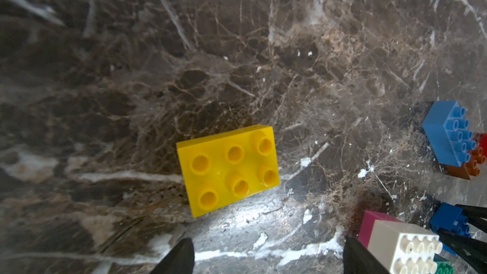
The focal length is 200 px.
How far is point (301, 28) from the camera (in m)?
0.13
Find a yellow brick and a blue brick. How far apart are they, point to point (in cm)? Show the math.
Yellow brick: pixel (228, 162), depth ≈ 9.5 cm
Blue brick: pixel (444, 124), depth ≈ 18.8 cm
Gap across the image ≈ 19.0 cm
Depth gap = 18.8 − 9.5 = 9.3 cm
Distance = √(gap across the image² + depth gap²) = √(19.0² + 9.3²) = 21.2 cm
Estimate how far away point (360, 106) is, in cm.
16.0
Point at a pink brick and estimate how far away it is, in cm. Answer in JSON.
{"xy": [370, 215], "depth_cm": 16.6}
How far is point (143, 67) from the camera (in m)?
0.09
